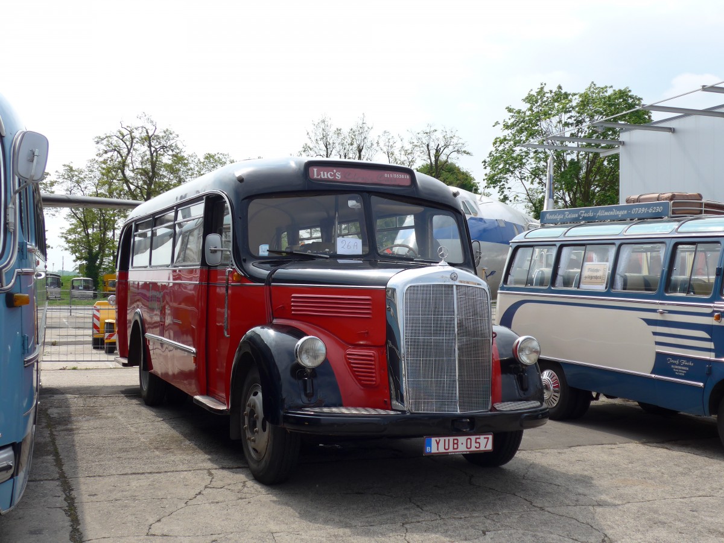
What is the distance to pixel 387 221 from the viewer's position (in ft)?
23.4

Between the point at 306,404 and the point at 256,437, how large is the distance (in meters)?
0.86

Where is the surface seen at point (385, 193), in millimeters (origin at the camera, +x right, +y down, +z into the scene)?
(225, -738, 7234)

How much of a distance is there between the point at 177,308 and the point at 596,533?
17.1 ft

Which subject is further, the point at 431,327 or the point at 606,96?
the point at 606,96

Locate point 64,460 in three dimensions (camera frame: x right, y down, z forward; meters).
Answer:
(-2.73, 1.74, 7.04)

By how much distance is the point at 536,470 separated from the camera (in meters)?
6.96

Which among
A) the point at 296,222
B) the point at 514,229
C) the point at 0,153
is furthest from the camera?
the point at 514,229

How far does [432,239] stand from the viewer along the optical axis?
7383 millimetres

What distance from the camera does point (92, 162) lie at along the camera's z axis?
52.4 meters

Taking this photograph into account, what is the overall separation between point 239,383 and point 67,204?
11.3m

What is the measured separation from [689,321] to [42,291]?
21.7 feet

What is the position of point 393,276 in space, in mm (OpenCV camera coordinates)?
(247, 40, 5988)

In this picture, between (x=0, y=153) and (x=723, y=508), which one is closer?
(x=0, y=153)

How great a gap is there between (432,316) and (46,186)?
52232 millimetres

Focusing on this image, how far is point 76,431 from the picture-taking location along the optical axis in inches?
332

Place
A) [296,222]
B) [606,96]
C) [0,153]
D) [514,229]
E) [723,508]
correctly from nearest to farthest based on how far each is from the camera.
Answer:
[0,153]
[723,508]
[296,222]
[514,229]
[606,96]

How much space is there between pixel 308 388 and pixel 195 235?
3.00 m

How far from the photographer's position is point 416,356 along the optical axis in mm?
5832

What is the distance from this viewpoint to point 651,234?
8.82 metres

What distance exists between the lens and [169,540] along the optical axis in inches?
193

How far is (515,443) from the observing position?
22.1 feet

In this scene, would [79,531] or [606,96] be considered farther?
[606,96]
